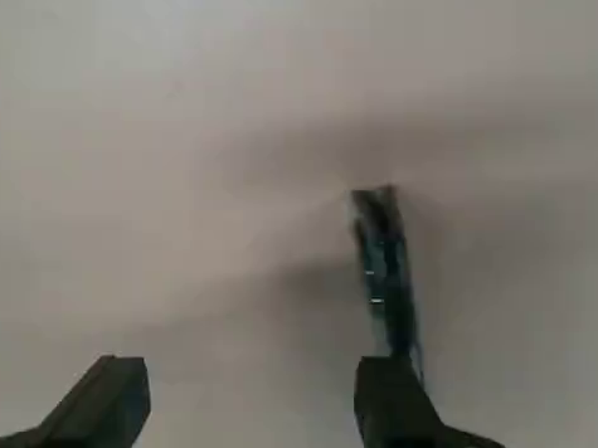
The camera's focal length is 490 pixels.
Compute the depth of the point at 354,303 in camera coordinates. around 10.9 inches
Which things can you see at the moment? A dark narrow object, a pale surface and my two gripper fingers.
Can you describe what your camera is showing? A blurry view of a dark, narrow object on a pale surface with soft shadows, with two dark gripper fingers at the bottom edge.
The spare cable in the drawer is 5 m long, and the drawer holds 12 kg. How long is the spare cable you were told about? 5 m long.
Any idea how far the point near 388,272 is from the point at 53,292? around 7.9 inches
The point at 543,87 is how far from the camera? around 9.1 inches
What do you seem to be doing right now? I seem to be reaching for something to pick it up.
Distance of the point near 388,272 from the lens? around 7.8 inches
